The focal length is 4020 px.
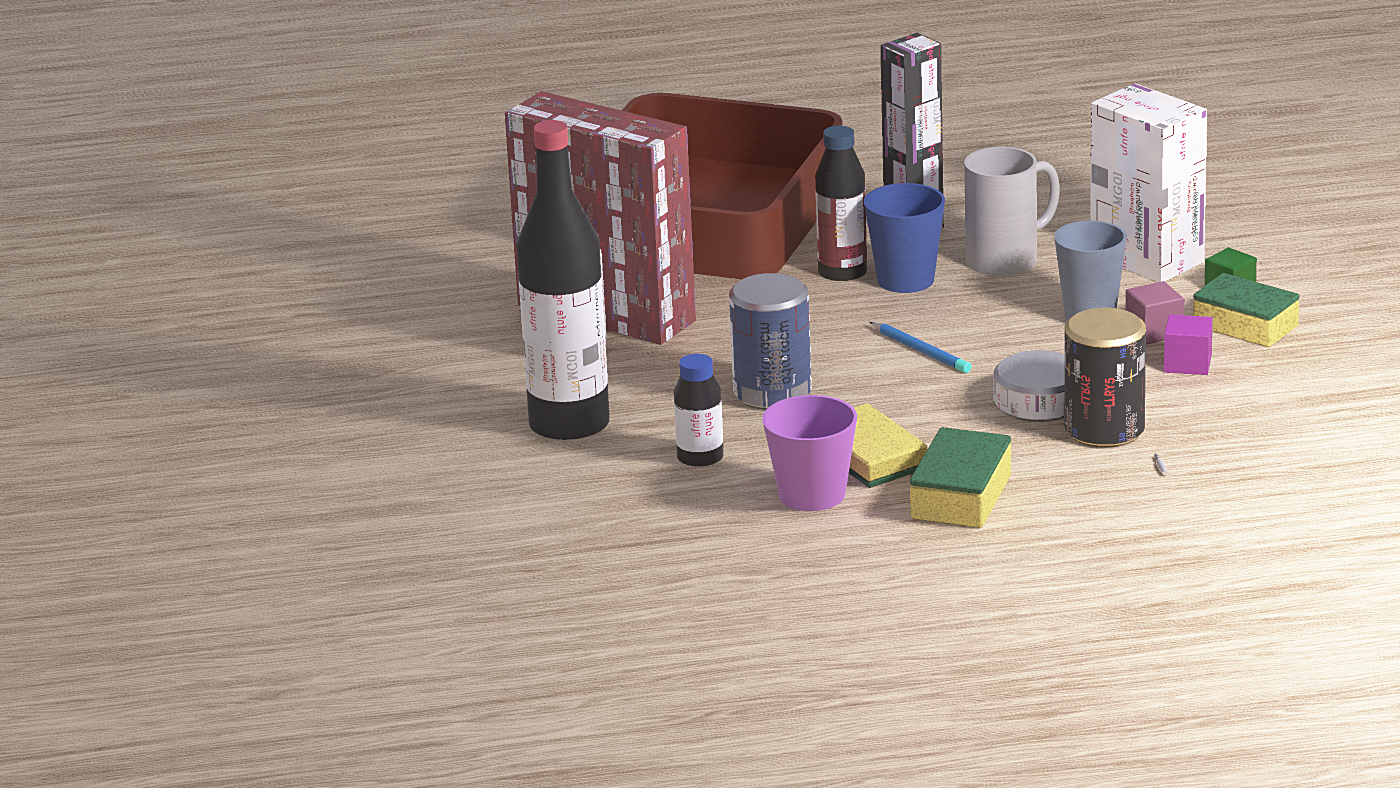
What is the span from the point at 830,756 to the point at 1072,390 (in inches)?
22.31

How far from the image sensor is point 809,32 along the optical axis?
456.3 centimetres

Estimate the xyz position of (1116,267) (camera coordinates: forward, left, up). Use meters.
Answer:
(3.855, -0.400, 0.121)

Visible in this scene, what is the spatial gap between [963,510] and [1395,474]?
398 millimetres

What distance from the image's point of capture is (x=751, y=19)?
460.4 centimetres

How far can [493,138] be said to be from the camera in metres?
4.340

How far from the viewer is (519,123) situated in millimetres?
3877

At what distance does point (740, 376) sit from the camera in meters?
3.761

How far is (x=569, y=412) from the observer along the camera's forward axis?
12.193ft

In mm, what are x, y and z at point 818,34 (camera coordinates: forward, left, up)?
(4557, -134, 408)

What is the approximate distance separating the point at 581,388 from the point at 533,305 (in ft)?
0.307

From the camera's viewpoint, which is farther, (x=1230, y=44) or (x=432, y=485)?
(x=1230, y=44)

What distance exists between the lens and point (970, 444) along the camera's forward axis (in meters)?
3.605

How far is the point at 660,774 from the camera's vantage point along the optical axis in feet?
10.583

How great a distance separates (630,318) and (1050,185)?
458 mm

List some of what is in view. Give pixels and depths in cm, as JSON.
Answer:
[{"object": "sponge", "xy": [882, 449], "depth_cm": 363.6}, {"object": "cup", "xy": [1089, 264], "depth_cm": 384.1}]

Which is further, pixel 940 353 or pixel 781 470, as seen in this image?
pixel 940 353

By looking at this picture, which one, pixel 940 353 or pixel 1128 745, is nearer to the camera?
pixel 1128 745
